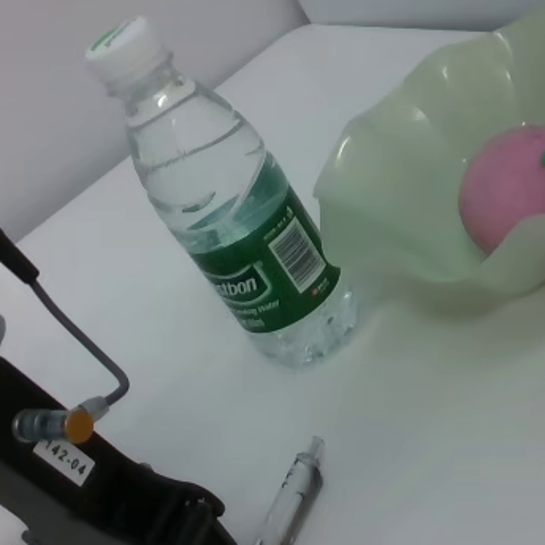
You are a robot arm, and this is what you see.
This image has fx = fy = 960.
(1) At a 8 cm opening, is the bottle narrow enough for the gripper fingers?
Solution: yep
(2) Express, in the camera's frame, the shift needed to bring the bottle at (217, 189) to the location of the grey pen at (295, 498): left/right, up/down, forward/back.
Solution: right by 3.5 cm, then down by 13.3 cm, then back by 1.9 cm
